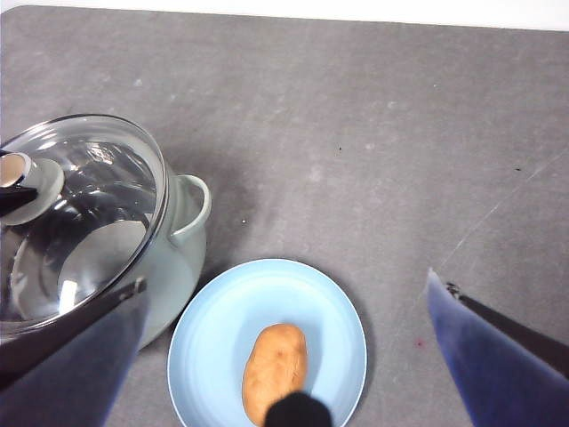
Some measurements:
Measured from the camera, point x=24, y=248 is 46.1 centimeters away.
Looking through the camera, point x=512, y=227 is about 46.4 centimeters away.
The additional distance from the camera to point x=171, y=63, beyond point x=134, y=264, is 35.1 centimeters.
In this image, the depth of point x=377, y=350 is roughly 41.3 centimeters.
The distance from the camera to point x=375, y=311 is 43.4 centimeters.
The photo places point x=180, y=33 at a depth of 74.0 centimeters.
